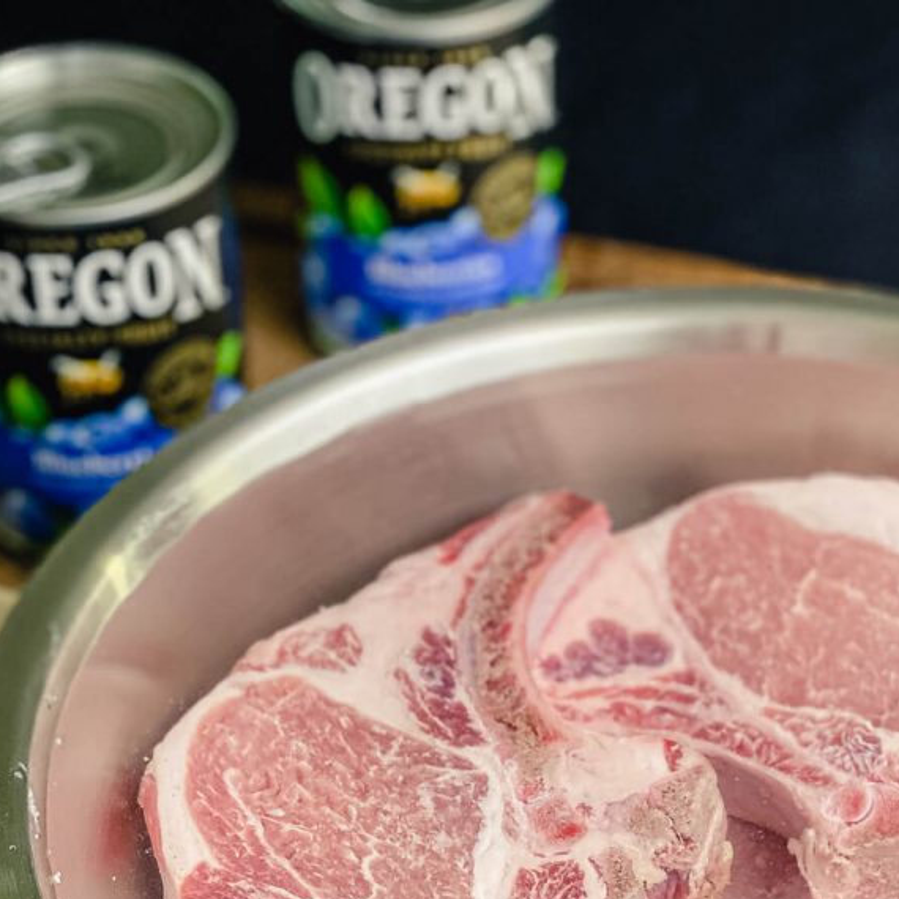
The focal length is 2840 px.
Say the depth of the canned blueberry can at pixel (82,267). Tell me briefly.
=> 64.7 cm.
In terms of depth, which comes first from the camera: the metal can lid at pixel (74,134) or the marbled pork loin meat at pixel (418,858)? Tell me briefly.
=> It looks like the marbled pork loin meat is nearer.
